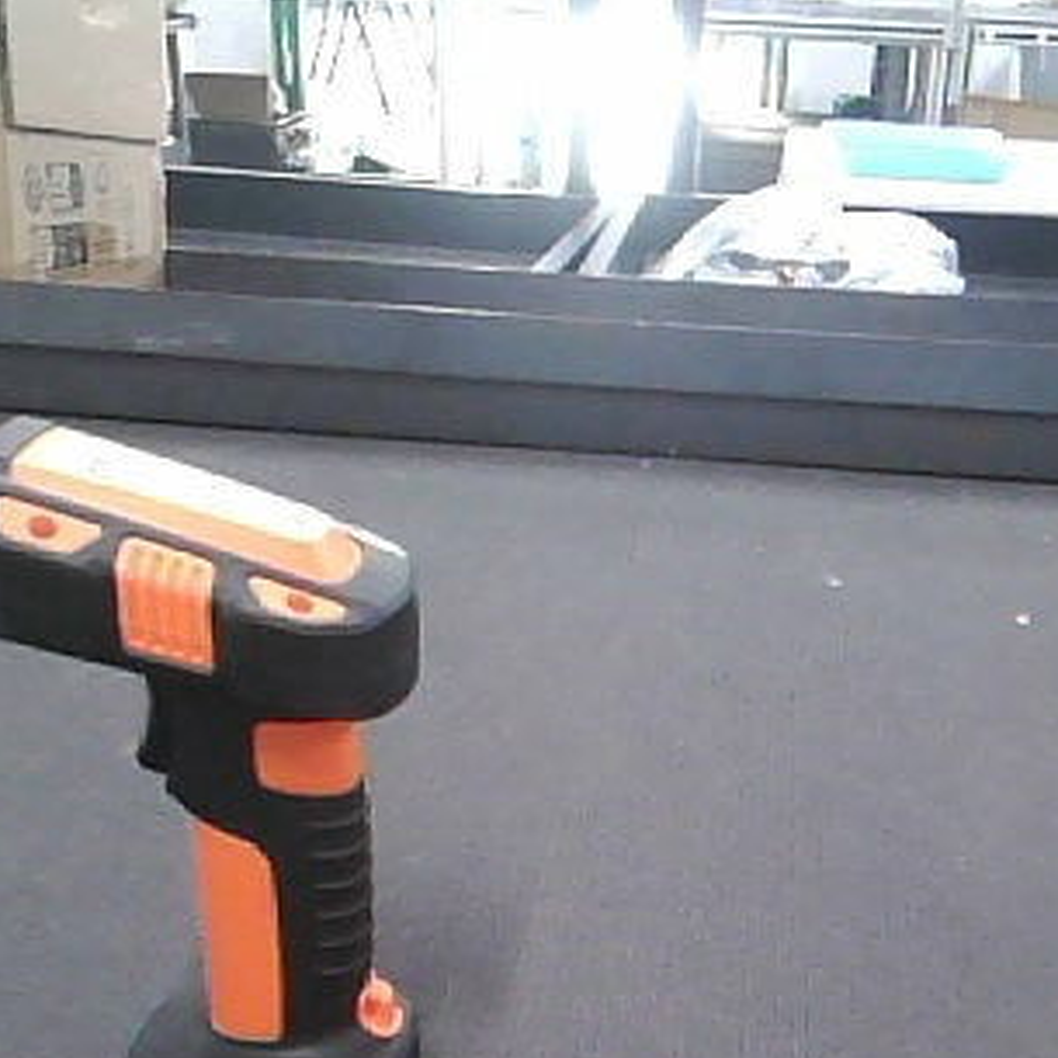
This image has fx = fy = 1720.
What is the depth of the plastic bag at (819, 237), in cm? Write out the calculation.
Real size ≈ 26.7 cm
Edge pixels: (687, 231), (953, 244)
Size in the image = √((953 − 687)² + (244 − 231)²) = 266 px
Depth = focal length × real size ÷ size in the image = 1720 × 26.7 ÷ 266 = 172.6 cm
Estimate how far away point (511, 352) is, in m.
0.990
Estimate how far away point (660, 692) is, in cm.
72.7
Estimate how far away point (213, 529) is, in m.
0.396
